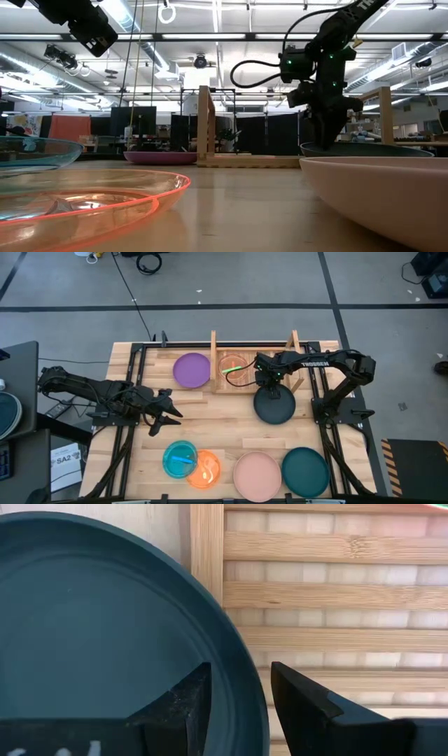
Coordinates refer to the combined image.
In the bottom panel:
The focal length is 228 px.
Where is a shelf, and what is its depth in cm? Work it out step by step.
Location: (336, 595)
Endpoints: (335, 584), (335, 608)
Size in pixels = 608 - 584 = 24 px
True size ≈ 1.5 cm
Distance = focal length · true size / size in pixels = 228 · 1.5 / 24 = 14.2 cm
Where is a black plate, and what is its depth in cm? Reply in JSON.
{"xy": [105, 637], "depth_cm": 13.1}
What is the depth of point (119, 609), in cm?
12.6
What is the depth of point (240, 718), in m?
0.134
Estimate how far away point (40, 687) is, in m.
0.138
